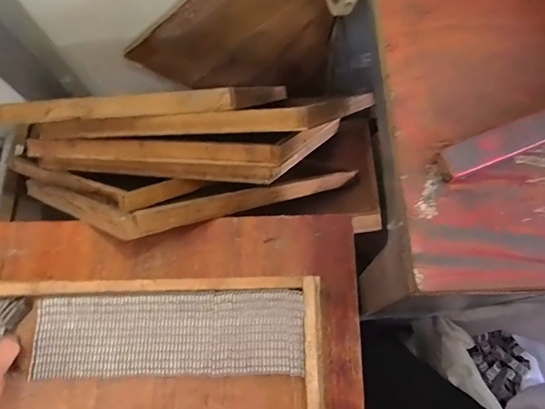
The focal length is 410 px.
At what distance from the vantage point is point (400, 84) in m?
0.295

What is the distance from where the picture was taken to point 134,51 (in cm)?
76.9

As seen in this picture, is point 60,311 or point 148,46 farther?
point 148,46

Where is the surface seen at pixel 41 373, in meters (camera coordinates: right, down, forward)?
(-0.210, 0.154, 0.388)

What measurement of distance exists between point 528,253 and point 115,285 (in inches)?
13.84

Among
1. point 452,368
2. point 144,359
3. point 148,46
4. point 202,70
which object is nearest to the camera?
point 144,359

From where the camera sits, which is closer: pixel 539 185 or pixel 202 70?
pixel 539 185

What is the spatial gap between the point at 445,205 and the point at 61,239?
1.514ft

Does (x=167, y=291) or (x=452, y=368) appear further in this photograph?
(x=452, y=368)

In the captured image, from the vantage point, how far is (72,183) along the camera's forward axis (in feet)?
2.016

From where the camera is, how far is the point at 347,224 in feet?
1.631

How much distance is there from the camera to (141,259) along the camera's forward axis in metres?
0.500

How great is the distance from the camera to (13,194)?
79.8cm

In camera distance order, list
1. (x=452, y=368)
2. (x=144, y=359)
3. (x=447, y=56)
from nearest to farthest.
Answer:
(x=447, y=56)
(x=144, y=359)
(x=452, y=368)

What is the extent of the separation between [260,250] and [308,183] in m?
0.158

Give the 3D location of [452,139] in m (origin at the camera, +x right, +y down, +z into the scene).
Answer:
(0.124, -0.045, 0.274)

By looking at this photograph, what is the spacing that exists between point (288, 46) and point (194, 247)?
0.447 metres

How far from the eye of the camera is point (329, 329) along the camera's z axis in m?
0.456

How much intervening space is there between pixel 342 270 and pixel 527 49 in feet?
0.943

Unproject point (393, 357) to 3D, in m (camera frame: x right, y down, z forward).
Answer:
(0.159, 0.200, 0.525)

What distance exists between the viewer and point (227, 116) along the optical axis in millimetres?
481

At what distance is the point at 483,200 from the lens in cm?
26.1

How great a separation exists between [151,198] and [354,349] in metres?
0.331
